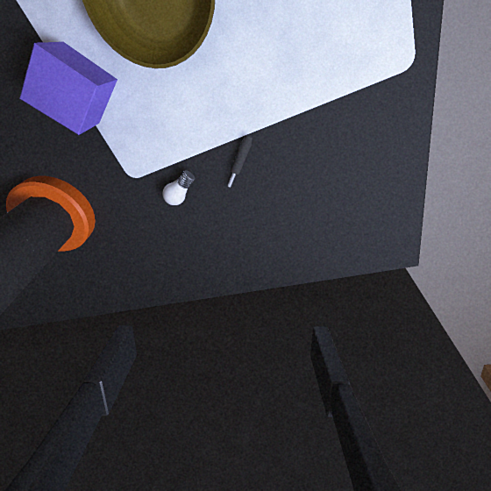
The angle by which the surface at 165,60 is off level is 61°.
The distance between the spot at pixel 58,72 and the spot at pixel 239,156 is 16.5 cm.
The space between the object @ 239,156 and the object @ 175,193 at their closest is 3.5 cm.
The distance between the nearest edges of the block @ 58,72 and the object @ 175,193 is 8.6 cm.
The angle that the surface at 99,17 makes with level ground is 62°.
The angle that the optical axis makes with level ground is 56°.
